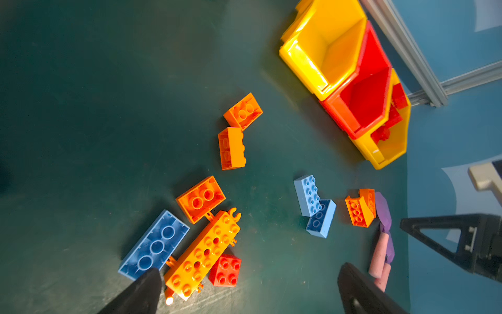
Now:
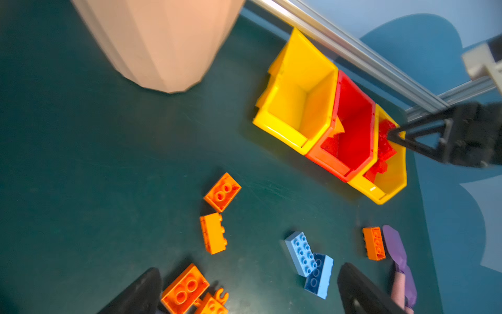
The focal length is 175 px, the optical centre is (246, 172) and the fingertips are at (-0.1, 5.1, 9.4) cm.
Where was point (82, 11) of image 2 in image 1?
out of view
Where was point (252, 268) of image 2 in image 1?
[263, 199]
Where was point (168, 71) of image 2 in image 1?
out of view
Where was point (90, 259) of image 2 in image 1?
[100, 144]
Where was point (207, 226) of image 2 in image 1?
[229, 141]
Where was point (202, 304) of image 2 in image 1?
[215, 218]
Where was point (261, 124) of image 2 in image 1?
[286, 55]
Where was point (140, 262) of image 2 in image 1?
[155, 162]
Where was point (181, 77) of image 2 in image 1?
out of view
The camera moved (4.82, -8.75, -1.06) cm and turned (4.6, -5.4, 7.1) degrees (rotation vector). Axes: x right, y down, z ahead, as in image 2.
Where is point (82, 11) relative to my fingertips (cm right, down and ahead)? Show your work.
In image 1: out of view, so can't triangulate
Estimated depth ≈ 16.2 cm
Right of the camera ≈ -15.1 cm
Down from the camera ≈ -13.9 cm
From the fingertips = (right, down, depth) - fingertips = (-15.1, -13.9, 16.2) - (-0.1, 5.1, 9.4) = (-15.0, -19.0, 6.8) cm
Between the fingers? no
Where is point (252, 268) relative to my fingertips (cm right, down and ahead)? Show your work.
In image 1: (263, 199)
Lens distortion: small, but non-square pixels can throw off triangulation
Estimated depth ≈ 28.3 cm
Right of the camera ≈ 1.0 cm
Down from the camera ≈ 14.3 cm
From the fingertips = (right, down, depth) - fingertips = (1.0, 14.3, 28.3) - (-0.1, 5.1, 9.4) = (1.1, 9.2, 18.9) cm
Between the fingers? no
